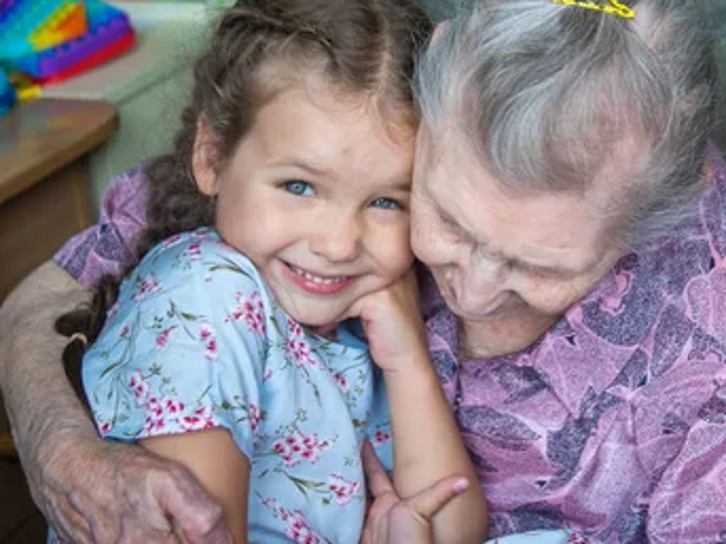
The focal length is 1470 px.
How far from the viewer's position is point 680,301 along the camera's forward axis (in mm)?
1441

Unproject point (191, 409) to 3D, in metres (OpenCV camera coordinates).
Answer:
(-0.15, 0.12, 1.32)

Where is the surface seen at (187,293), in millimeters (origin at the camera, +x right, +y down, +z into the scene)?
(-164, 20, 1396)

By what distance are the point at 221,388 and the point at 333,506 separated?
230 millimetres

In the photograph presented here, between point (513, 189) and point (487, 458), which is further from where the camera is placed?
point (487, 458)

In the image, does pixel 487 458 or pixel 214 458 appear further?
pixel 487 458

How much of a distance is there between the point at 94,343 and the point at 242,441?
26cm

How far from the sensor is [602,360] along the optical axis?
1.48 meters

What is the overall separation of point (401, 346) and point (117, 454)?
1.08 feet

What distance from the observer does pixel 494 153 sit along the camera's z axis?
128 cm

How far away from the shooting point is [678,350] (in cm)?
143

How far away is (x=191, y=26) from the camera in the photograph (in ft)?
7.63

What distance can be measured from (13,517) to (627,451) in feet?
3.32

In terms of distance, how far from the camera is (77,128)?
6.81 feet

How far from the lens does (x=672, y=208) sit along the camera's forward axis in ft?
4.42

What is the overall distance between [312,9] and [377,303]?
12.0 inches

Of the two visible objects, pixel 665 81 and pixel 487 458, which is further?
pixel 487 458

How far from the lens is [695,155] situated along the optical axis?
1340mm

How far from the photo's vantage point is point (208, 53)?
154 cm

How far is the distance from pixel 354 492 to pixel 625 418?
289 mm

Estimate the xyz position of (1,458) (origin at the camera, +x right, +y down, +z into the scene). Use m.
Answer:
(-0.50, 0.26, 2.08)
